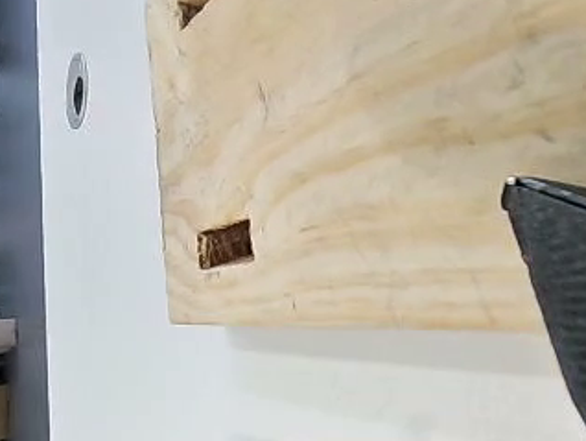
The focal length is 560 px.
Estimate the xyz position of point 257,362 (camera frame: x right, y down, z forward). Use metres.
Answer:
(-0.014, 0.052, 0.213)

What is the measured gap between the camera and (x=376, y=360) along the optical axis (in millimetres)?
160

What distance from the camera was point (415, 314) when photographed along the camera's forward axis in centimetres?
11.6

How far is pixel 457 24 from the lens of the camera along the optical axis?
0.103 metres

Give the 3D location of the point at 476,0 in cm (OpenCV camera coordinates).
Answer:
(3.3, -3.9, 9.9)

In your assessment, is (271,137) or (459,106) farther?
(271,137)

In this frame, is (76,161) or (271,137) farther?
(76,161)

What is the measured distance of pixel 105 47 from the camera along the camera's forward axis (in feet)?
1.146

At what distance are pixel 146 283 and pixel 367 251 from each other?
20.1cm

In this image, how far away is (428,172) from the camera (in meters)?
0.111

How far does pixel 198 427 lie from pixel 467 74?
20.5cm

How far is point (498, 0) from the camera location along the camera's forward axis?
0.315 ft

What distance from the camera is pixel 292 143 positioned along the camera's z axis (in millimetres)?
145

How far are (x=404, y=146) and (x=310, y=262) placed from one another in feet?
0.135

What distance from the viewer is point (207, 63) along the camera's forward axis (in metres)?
0.182

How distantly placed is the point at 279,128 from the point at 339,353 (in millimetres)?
71
